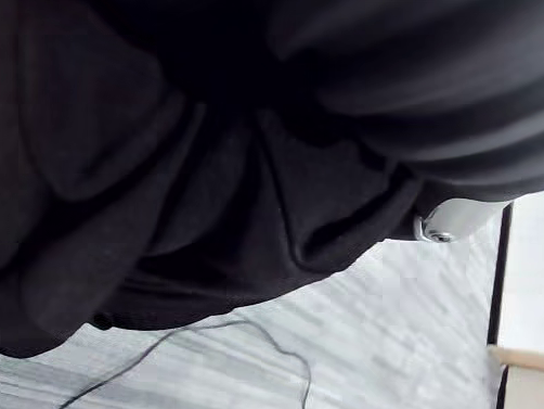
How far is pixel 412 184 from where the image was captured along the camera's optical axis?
0.093 m

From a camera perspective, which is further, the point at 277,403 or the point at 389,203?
the point at 277,403

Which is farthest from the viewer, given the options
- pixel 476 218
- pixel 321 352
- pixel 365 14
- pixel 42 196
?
pixel 321 352

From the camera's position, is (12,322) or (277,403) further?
(277,403)

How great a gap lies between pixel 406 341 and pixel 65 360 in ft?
3.691

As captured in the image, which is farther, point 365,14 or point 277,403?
point 277,403

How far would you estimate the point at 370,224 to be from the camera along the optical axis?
9.4 cm

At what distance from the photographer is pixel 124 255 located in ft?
0.279

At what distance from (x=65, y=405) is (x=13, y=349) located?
665 millimetres

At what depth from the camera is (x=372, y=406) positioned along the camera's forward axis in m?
1.044

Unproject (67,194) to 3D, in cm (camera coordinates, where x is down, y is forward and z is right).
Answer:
(-0.2, 7.8, -4.5)

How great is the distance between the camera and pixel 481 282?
180.7 cm

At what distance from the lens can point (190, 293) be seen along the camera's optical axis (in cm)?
10.4

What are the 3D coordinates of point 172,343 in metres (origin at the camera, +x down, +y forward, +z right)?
(0.314, 0.730, -0.223)

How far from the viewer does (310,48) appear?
6.7 centimetres

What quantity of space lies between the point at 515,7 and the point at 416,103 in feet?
0.069

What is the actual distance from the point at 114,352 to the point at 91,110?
0.717 m

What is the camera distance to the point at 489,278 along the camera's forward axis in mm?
1906

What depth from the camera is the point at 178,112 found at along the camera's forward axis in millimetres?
80

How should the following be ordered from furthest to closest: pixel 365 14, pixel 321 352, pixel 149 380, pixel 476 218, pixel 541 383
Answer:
1. pixel 541 383
2. pixel 321 352
3. pixel 149 380
4. pixel 476 218
5. pixel 365 14

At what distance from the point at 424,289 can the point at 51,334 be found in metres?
1.482

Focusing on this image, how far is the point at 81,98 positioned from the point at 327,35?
2.16 inches

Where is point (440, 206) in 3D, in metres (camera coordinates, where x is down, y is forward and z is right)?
(0.001, 0.103, 0.055)
